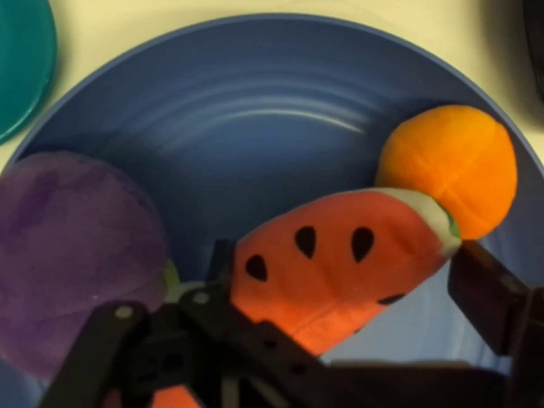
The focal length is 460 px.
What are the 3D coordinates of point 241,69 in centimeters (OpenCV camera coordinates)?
(-1.4, -6.0, 20.3)

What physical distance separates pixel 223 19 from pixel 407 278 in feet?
0.40

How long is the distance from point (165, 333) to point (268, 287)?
0.05 m

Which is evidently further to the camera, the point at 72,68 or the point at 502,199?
the point at 72,68

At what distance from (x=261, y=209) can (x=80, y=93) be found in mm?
92

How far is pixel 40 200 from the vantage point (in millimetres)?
151

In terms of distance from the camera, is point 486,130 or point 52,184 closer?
point 52,184

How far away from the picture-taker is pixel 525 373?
3.38 inches

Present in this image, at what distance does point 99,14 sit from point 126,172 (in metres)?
0.07

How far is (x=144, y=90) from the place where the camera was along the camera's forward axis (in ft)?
0.63

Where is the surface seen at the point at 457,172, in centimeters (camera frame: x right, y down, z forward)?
(7.0, -1.2, 17.6)

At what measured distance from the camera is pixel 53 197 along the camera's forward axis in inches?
5.96

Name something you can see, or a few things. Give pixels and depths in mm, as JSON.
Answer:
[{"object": "orange plushie", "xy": [453, 162], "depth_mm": 177}, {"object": "blue plate", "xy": [240, 62], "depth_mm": 201}, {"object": "watermelon plushie", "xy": [340, 257], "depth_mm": 151}, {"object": "purple plushie", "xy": [64, 244], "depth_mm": 148}]

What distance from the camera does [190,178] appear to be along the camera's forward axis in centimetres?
21.1

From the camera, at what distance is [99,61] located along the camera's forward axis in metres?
0.21

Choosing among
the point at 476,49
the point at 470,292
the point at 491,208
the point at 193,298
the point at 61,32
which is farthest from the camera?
the point at 476,49

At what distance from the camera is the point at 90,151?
0.636 ft

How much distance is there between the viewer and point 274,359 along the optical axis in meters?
0.09
